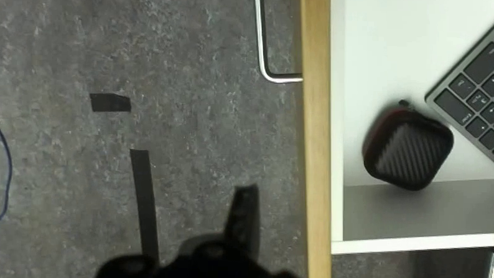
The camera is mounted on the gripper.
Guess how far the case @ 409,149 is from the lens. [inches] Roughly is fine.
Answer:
16
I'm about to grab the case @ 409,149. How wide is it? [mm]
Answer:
74
